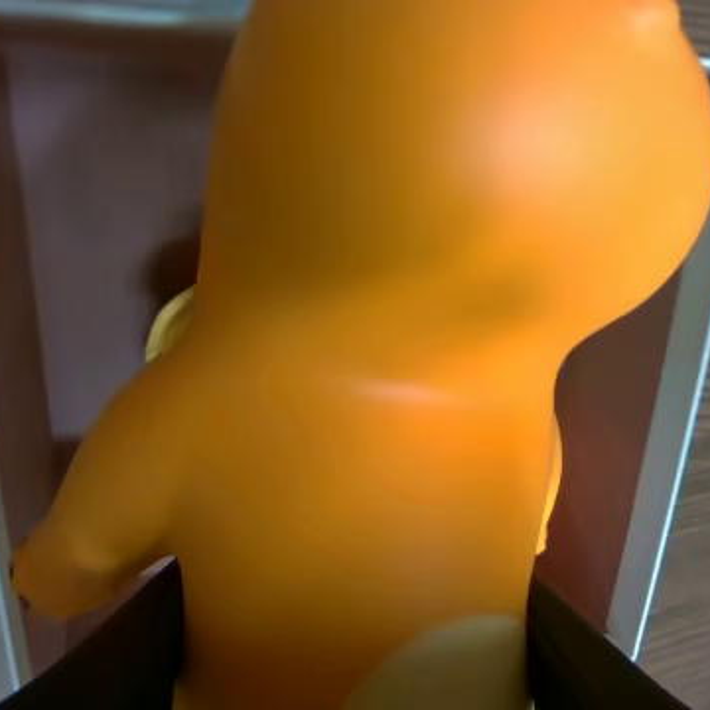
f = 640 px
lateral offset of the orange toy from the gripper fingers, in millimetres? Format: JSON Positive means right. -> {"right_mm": 11}
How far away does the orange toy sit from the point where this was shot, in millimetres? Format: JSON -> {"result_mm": 58}
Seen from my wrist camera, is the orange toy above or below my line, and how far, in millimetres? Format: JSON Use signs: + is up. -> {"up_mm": 63}
